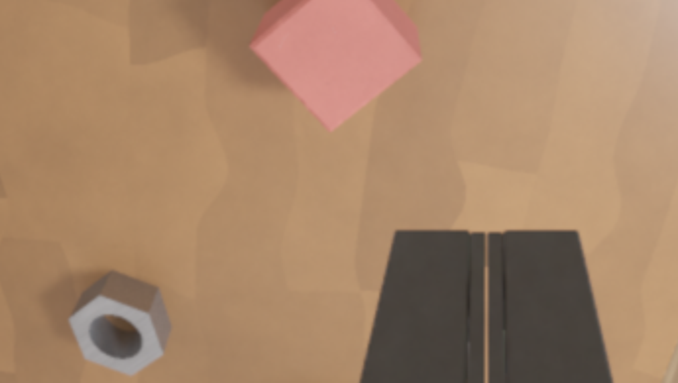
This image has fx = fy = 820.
- the cube at x=337, y=40 to the nut at x=114, y=338 dist: 18.8 centimeters
- the surface at x=221, y=266 depth: 35.3 centimeters
- closest to lens, the cube at x=337, y=40 or the surface at x=201, y=366: the cube at x=337, y=40
- viewer distance to the nut at x=114, y=338: 36.6 centimeters
- farther object (the surface at x=629, y=105 | the surface at x=659, y=305): the surface at x=659, y=305
- the surface at x=568, y=140 depth: 31.8 centimeters
- the surface at x=452, y=277 distance to camera: 9.6 centimeters
